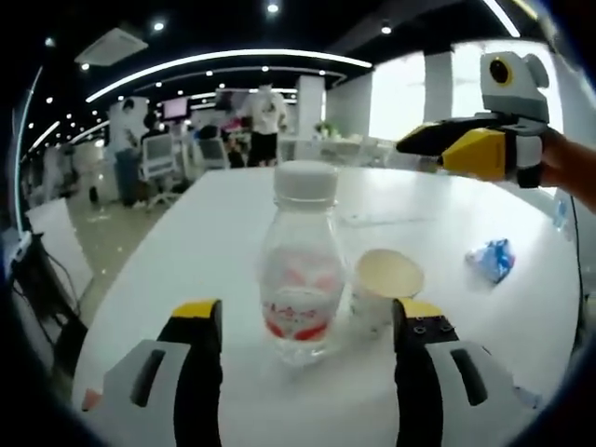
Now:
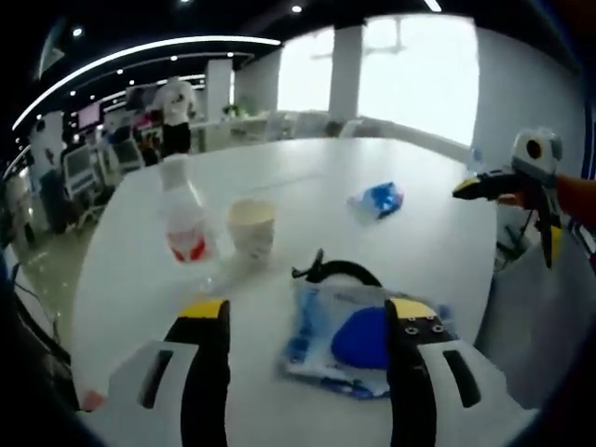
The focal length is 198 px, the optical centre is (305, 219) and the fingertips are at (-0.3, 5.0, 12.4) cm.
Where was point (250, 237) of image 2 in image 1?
[381, 308]
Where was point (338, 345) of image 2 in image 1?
out of view
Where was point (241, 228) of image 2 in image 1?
[372, 294]
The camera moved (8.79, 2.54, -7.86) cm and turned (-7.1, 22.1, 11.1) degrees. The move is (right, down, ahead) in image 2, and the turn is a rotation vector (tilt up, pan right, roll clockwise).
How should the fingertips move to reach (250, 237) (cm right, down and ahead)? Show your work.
In image 1: (381, 308)
Lens distortion: too large to triangulate
Depth: about 25.1 cm
Right of the camera: about -7.3 cm
Down from the camera: about 2.5 cm
From the fingertips = (right, down, depth) - fingertips = (-7.3, 2.5, 25.1) - (-0.3, 5.0, 12.4) = (-7.0, -2.5, 12.7) cm
Would the fingertips close on that exact spot? no
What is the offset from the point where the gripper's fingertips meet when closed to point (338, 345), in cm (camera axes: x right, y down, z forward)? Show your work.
In image 1: out of view, so can't triangulate
Depth: about 17.0 cm
Right of the camera: about 3.3 cm
Down from the camera: about 12.9 cm
From the fingertips = (right, down, depth) - fingertips = (3.3, 12.9, 17.0) - (-0.3, 5.0, 12.4) = (3.6, 7.9, 4.6) cm
Would the fingertips close on that exact spot? no
